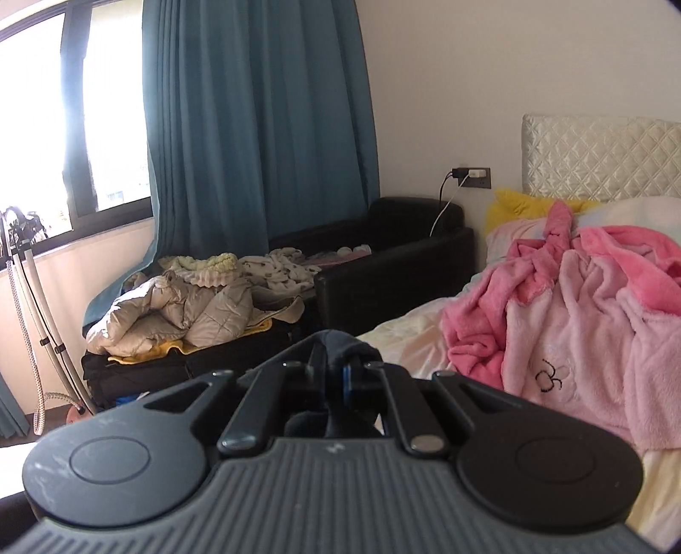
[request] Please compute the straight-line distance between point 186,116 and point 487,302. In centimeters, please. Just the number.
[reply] 134.0
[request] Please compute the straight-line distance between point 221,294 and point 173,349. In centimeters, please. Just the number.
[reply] 24.0
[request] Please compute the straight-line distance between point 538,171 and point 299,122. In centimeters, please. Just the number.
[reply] 111.6
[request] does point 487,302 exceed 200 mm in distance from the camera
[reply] yes
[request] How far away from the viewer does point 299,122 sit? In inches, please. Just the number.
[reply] 56.8
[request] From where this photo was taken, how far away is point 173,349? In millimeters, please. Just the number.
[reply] 905
